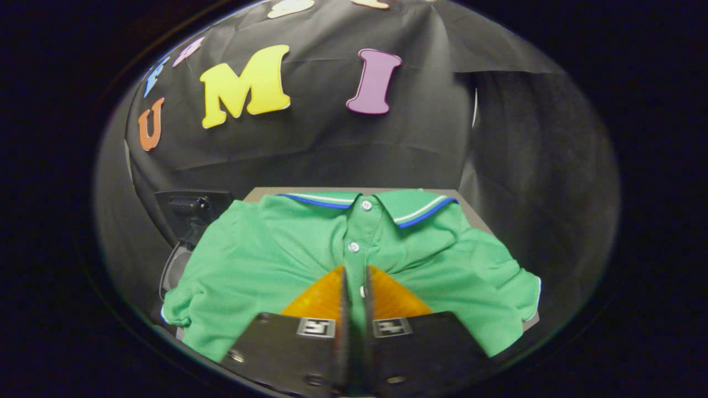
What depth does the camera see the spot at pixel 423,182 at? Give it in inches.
26.0 in.
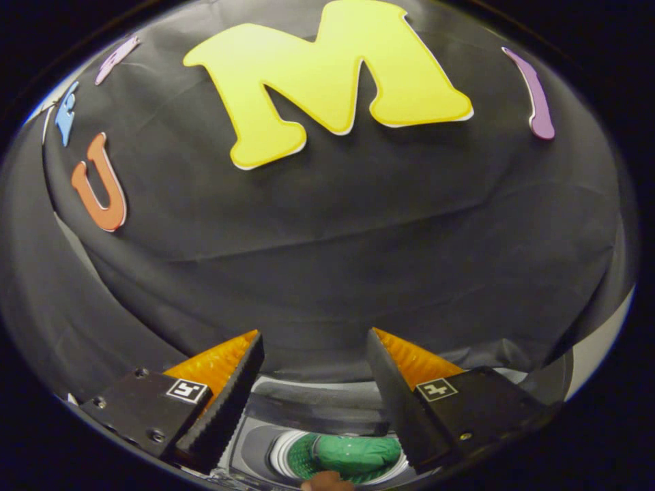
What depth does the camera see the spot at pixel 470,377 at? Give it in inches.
2.6 in.
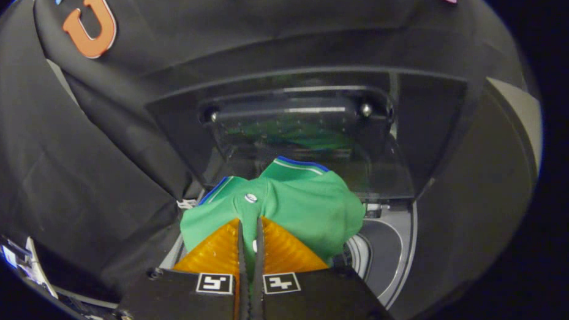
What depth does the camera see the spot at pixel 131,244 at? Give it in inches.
32.9 in.
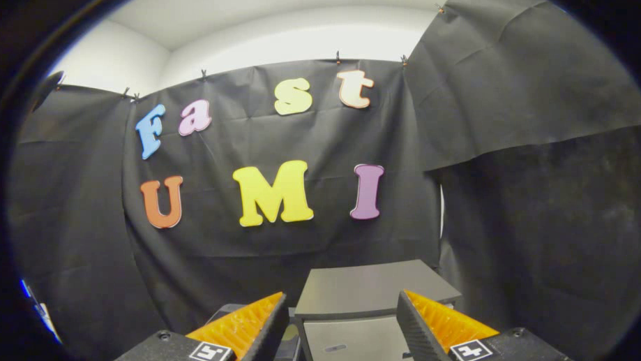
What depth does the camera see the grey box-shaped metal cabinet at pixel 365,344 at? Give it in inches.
13.5 in.
